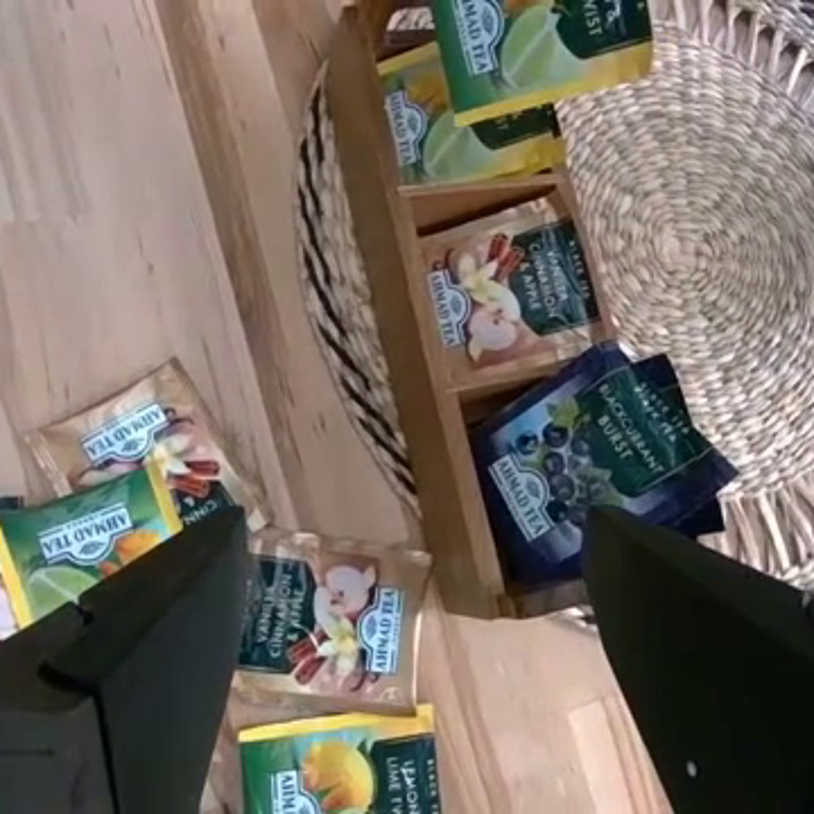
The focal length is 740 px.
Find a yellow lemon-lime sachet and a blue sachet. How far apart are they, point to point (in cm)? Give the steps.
Yellow lemon-lime sachet: at (66, 541), depth ~ 26.6 cm
Blue sachet: at (595, 442), depth ~ 25.9 cm
Difference across the image ~ 19.3 cm
Depth difference = 26.6 - 25.9 = 0.7 cm
Straight-line distance = sqrt(difference across the image**2 + depth difference**2) = sqrt(19.3**2 + 0.7**2) = 19.3 cm
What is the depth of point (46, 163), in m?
0.301
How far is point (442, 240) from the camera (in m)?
0.302
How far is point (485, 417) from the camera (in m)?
0.293
